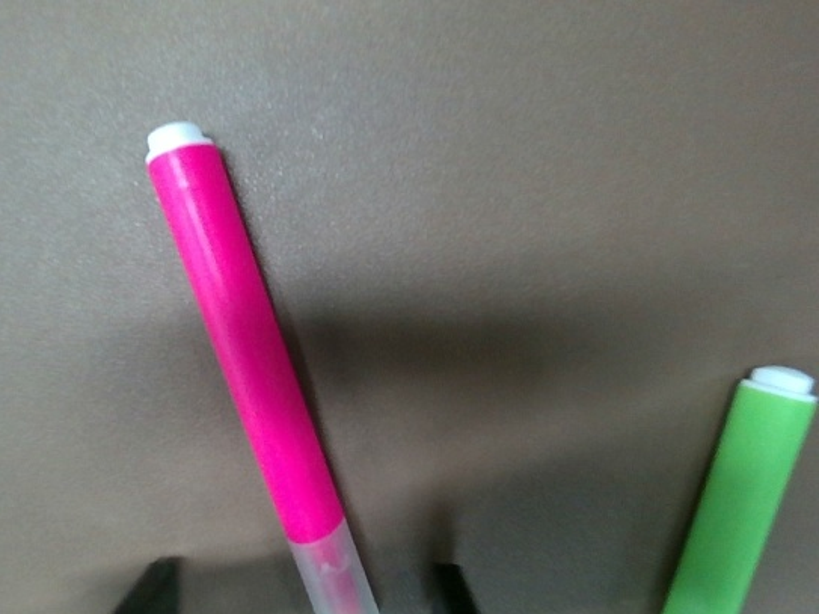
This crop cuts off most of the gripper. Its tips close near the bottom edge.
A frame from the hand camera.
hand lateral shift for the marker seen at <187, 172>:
left by 0.020 metres
